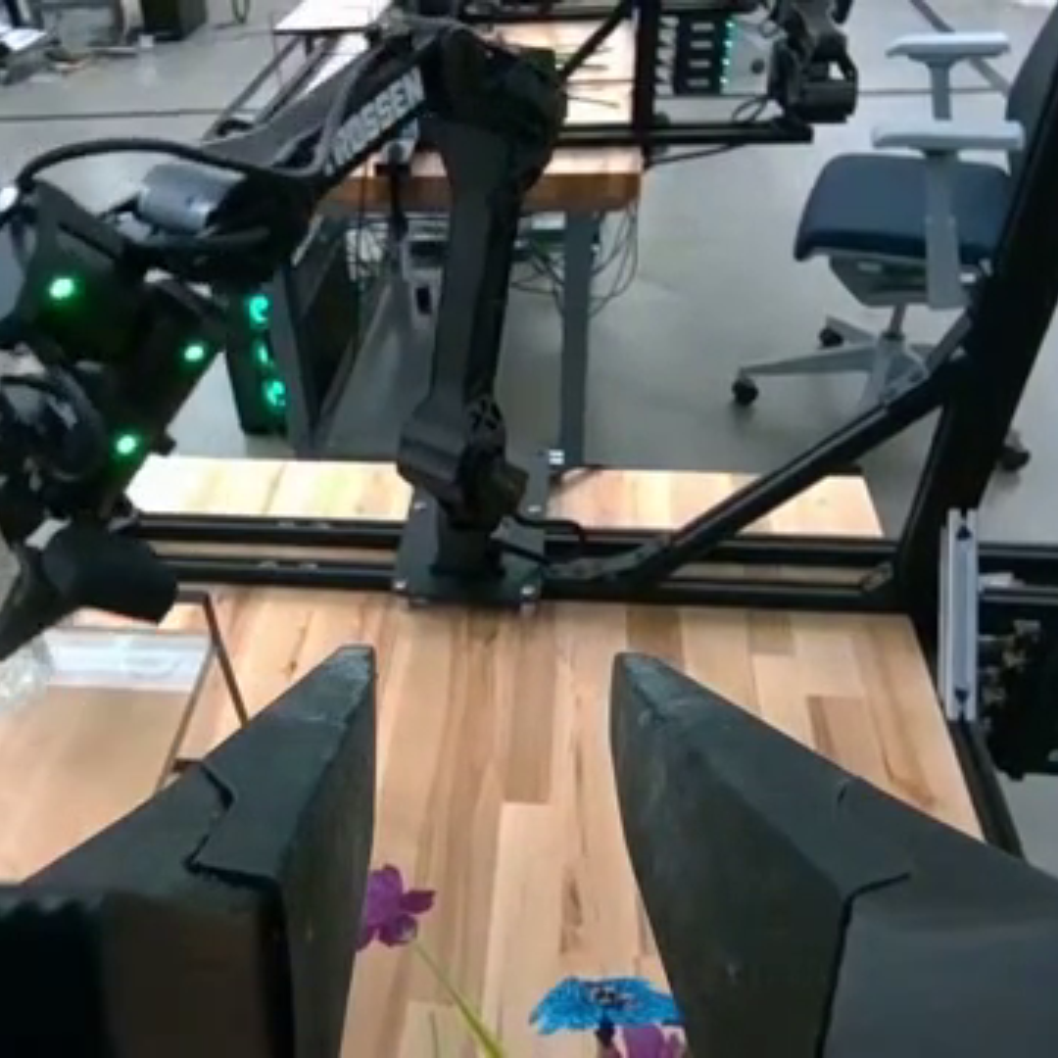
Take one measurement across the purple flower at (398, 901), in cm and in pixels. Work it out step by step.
True size ~ 4.5 cm
Edge pixels: (393, 945), (402, 872)
Size in pixels = sqrt((402 - 393)**2 + (945 - 872)**2) = 74 px
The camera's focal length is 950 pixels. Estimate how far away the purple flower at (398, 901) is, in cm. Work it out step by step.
Distance from the camera = focal length * true size / size in pixels = 950 * 4.5 / 74 = 57.8 cm
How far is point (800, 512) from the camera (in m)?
0.870
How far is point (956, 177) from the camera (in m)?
2.025
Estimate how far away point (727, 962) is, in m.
0.076
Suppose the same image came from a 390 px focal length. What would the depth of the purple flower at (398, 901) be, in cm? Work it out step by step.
Distance from the camera = focal length * true size / size in pixels = 390 * 4.5 / 74 = 23.7 cm
